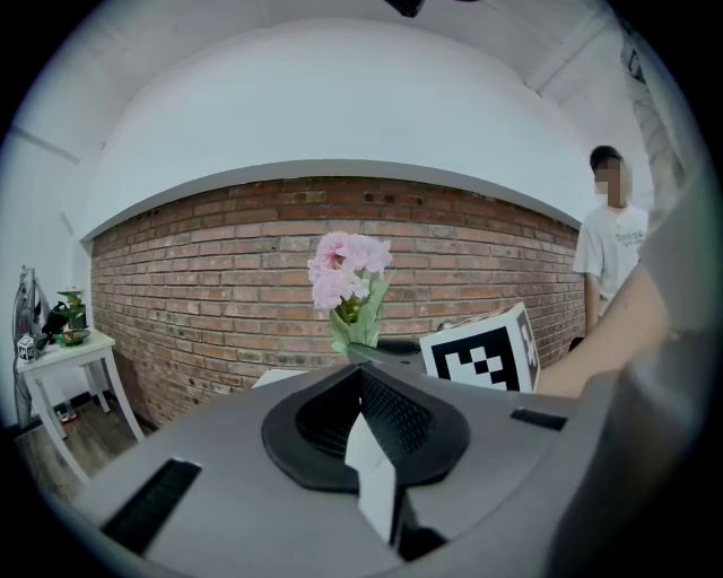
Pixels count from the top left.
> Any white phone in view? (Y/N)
N
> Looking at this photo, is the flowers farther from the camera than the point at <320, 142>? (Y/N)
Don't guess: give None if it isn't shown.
N
